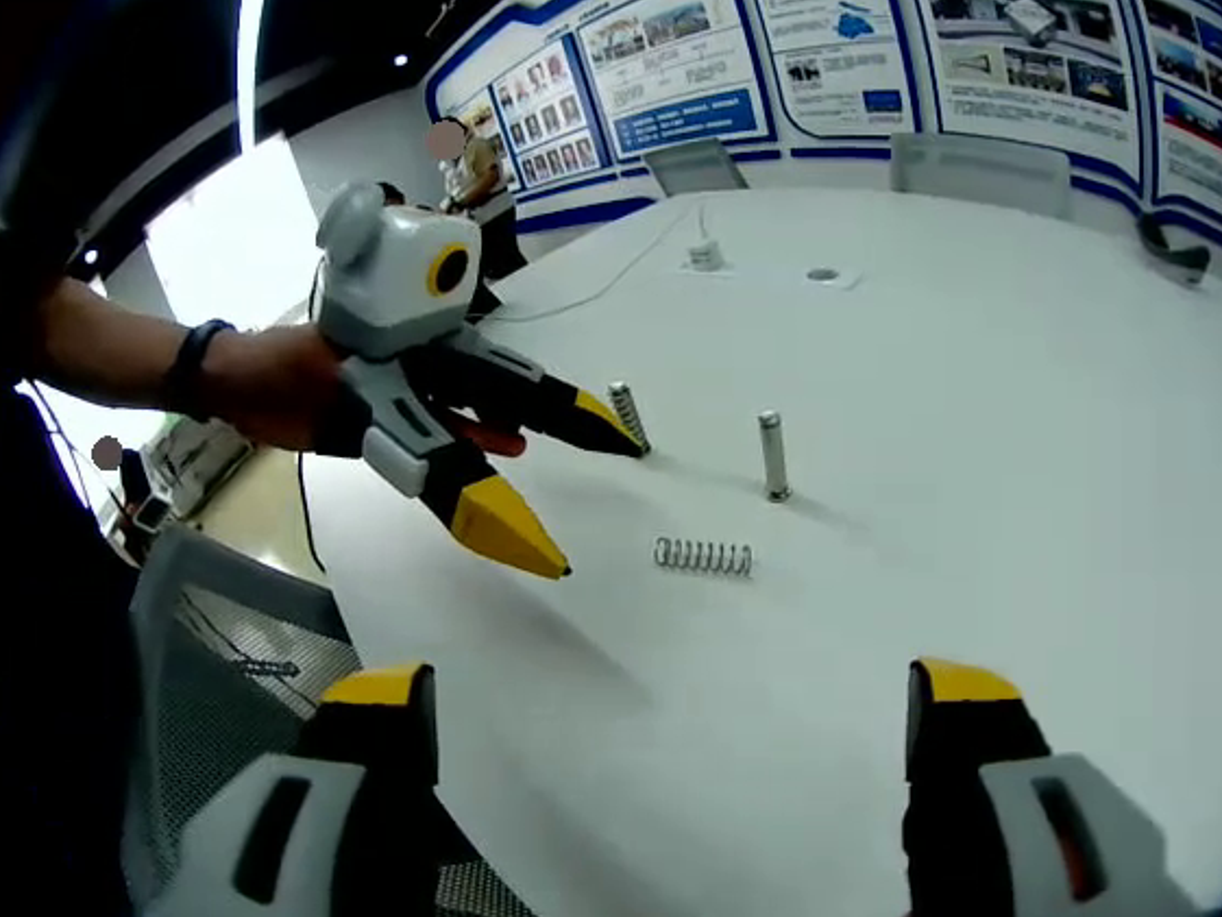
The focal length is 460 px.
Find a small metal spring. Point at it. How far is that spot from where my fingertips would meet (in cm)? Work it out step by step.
Where the fingertips would meet: pixel (686, 664), depth ≈ 12.5 cm
Small metal spring: pixel (724, 558), depth ≈ 24.4 cm
Ahead = object depth − fingertip depth = 24.4 − 12.5 = 11.9 cm
Right of the fingertips ≈ 2.4 cm
Down from the fingertips ≈ -0.5 cm
Total distance = √(ahead² + right² + down²) = √(11.9² + 2.4² + (-0.5)²) = 12.1 cm
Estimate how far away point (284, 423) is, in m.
0.173
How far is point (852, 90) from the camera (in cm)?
146.7
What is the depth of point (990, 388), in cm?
29.4
